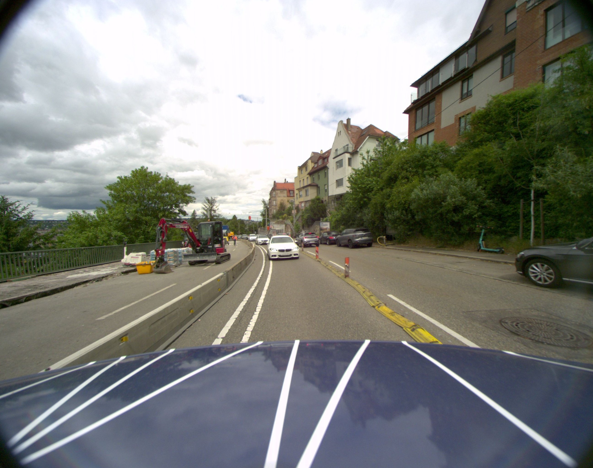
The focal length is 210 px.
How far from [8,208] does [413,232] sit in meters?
34.8

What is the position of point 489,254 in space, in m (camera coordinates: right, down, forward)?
(8.56, 0.83, 9.29)

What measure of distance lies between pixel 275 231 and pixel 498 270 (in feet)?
172

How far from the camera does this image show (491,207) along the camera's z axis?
371 inches

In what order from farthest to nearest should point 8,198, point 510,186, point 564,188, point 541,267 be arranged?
point 8,198 > point 510,186 > point 564,188 > point 541,267

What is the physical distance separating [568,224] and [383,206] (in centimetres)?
1089

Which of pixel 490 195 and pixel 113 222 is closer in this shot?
pixel 490 195

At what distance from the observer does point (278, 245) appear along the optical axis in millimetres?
13152

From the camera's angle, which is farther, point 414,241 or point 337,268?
point 414,241

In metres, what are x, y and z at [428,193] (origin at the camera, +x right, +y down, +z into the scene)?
(7.03, -2.31, 11.17)

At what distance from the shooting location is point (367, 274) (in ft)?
25.8

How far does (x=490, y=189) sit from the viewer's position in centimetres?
971

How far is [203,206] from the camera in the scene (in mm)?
78746

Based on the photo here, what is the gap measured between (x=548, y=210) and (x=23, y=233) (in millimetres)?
34944

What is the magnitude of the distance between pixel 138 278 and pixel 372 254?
12.3 m

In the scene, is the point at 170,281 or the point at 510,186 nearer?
the point at 170,281

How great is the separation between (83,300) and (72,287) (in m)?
2.21

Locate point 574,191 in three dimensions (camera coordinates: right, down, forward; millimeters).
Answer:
(7665, -1241, 5769)

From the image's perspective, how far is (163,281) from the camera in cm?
825

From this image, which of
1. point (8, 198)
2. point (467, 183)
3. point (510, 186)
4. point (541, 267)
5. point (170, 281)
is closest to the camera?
point (541, 267)

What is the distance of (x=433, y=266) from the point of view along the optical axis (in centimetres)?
831

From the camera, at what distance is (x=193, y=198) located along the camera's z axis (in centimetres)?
2513

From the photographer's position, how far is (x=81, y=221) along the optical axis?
689 inches
